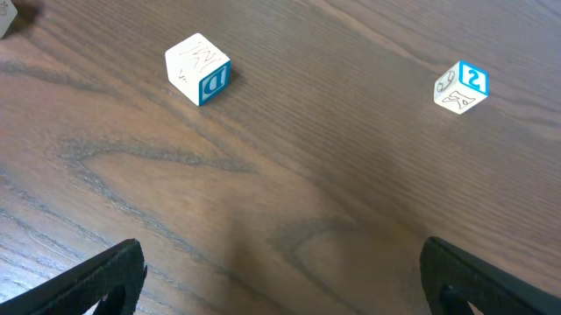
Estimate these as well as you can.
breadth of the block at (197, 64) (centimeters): 4
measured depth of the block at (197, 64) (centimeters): 18
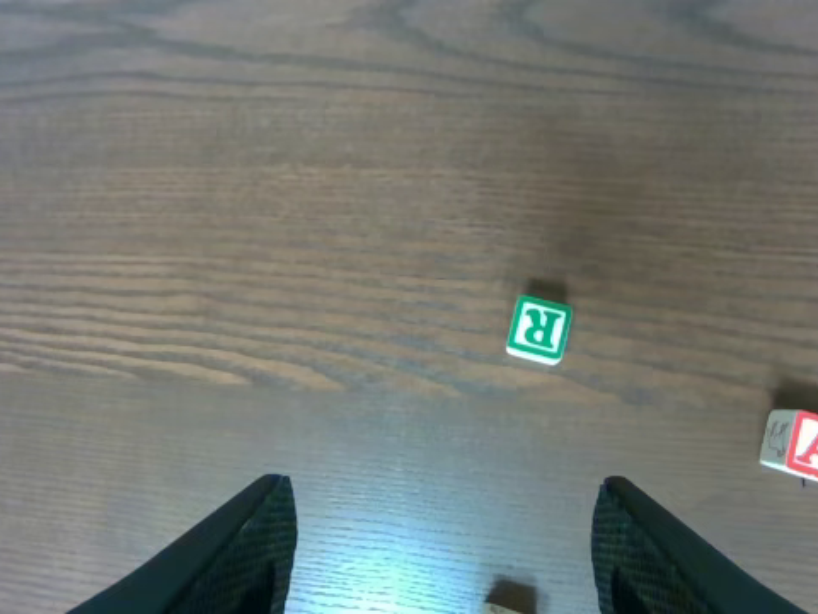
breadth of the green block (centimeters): 3
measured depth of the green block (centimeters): 29
